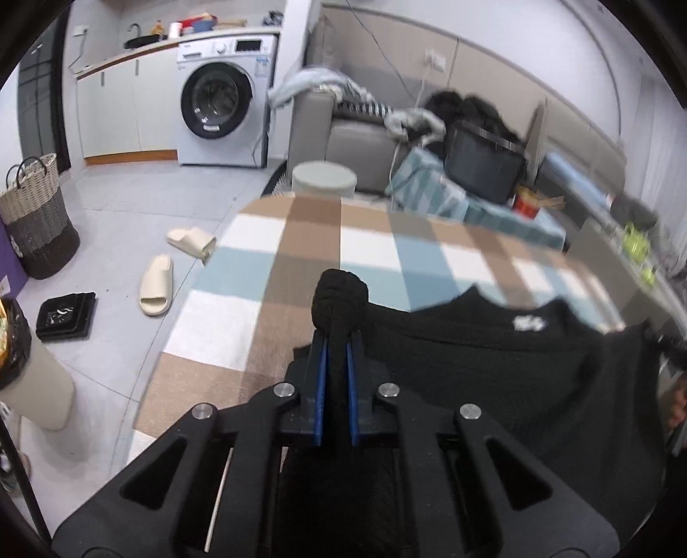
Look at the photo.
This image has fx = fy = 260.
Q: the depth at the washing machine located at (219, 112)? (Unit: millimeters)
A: about 1281 millimeters
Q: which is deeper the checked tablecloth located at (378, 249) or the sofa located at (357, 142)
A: the sofa
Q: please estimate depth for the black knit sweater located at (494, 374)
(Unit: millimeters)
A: about 185 millimeters
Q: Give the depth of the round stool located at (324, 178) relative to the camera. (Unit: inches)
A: about 44.5 inches
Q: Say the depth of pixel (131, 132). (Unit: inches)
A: about 51.9 inches
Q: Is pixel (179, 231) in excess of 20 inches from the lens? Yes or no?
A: yes
